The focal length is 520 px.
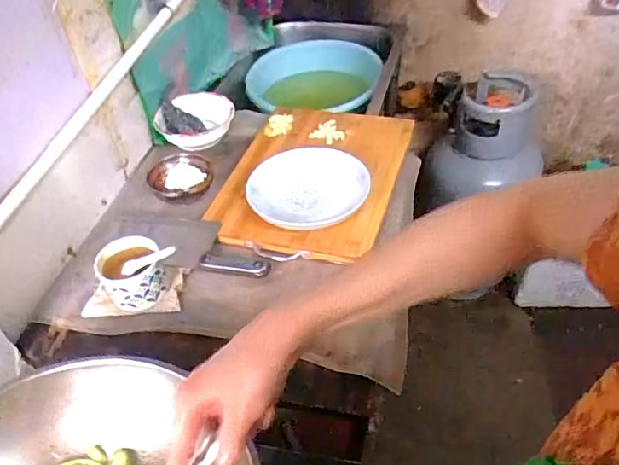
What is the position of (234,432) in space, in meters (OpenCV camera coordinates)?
(-0.052, 0.138, 0.338)

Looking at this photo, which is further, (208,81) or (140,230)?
(208,81)

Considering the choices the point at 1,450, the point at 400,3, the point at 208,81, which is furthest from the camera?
the point at 400,3

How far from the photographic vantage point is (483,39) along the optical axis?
1.417 metres

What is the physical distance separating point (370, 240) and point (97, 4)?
55.0 centimetres

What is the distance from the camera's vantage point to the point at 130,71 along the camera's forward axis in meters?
0.938

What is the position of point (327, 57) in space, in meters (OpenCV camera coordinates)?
(0.044, -0.438, 1.406)

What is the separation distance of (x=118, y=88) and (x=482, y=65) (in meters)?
0.965

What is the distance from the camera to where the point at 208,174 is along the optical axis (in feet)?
3.020

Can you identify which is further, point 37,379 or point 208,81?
point 208,81

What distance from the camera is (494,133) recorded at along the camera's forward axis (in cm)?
136.1

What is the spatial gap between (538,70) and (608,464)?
1459mm

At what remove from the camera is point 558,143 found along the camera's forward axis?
1.580 m

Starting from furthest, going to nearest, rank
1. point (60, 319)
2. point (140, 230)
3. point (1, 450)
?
point (140, 230), point (60, 319), point (1, 450)

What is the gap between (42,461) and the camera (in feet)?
1.702

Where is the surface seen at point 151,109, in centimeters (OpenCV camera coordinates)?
(-30.1, -22.6, 101.2)

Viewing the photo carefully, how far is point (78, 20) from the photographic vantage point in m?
0.805

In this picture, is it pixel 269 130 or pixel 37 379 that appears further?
pixel 269 130

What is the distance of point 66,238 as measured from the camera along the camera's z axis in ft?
2.725

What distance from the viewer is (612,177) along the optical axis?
361 mm

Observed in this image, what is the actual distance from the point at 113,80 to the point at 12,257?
34.0cm

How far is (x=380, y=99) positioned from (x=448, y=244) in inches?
46.82

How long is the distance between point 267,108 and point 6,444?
36.16 inches
